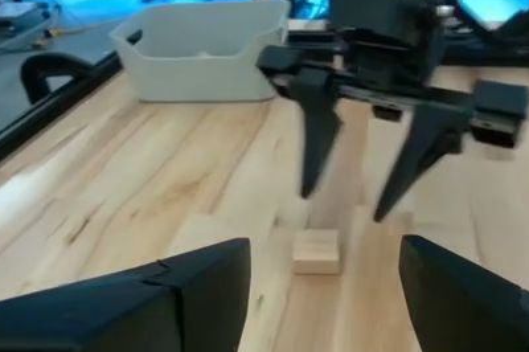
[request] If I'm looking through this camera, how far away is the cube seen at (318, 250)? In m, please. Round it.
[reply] About 0.29 m.
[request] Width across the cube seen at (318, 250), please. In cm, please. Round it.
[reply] About 3 cm.
